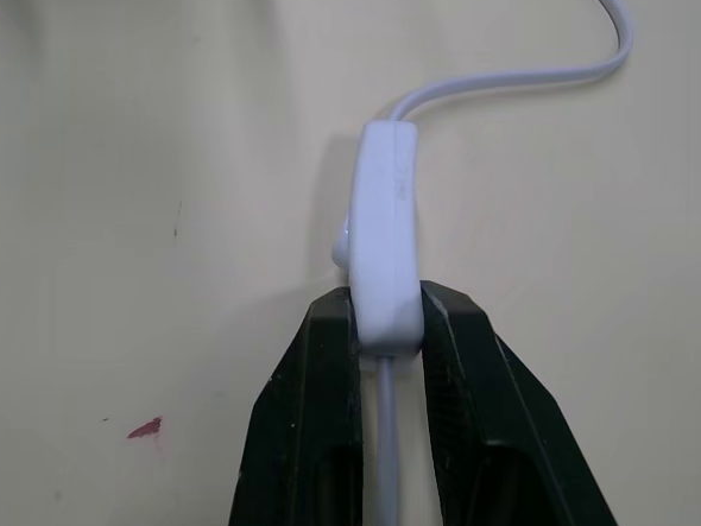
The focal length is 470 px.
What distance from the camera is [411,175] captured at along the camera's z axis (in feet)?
0.326

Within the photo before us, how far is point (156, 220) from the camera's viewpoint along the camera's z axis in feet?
0.399

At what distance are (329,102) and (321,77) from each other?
0.036 ft

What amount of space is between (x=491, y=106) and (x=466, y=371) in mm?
116

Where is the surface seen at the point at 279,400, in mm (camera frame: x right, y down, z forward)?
(-10, 20, 68)

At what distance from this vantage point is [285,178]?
134 millimetres

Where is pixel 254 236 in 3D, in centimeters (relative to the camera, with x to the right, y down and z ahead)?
(-2.6, -0.7, 12.4)

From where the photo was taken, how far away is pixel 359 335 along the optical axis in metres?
0.083

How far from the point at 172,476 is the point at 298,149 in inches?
3.64

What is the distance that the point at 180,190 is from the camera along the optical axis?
0.415ft

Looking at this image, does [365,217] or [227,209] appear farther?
[227,209]

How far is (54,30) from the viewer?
0.141 metres

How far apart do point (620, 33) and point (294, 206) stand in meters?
0.159

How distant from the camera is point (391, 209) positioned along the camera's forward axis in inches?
3.70

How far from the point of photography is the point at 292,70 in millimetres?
152

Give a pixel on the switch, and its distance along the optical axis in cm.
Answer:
(384, 233), 9.1 cm

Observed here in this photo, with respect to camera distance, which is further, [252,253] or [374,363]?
[252,253]

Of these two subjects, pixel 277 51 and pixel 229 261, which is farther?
pixel 277 51
